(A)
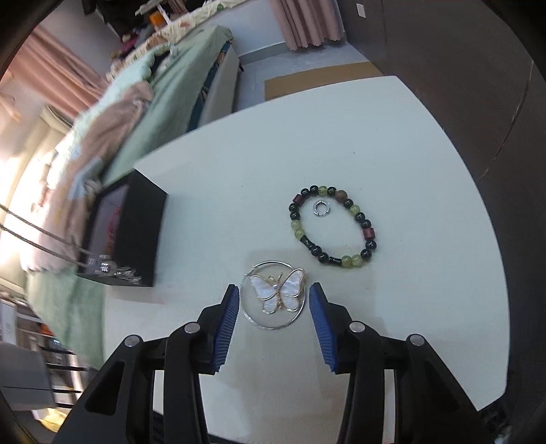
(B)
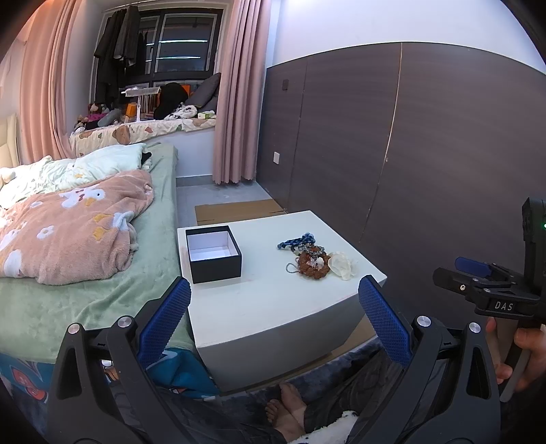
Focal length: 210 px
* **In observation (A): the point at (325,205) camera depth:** 16.2 cm
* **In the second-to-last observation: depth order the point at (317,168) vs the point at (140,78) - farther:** the point at (140,78)
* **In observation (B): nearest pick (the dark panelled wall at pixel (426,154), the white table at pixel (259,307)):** the white table
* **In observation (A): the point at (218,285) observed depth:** 17.0 cm
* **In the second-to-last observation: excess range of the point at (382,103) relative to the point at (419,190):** 4.0 cm
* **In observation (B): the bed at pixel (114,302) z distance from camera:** 30.9 cm
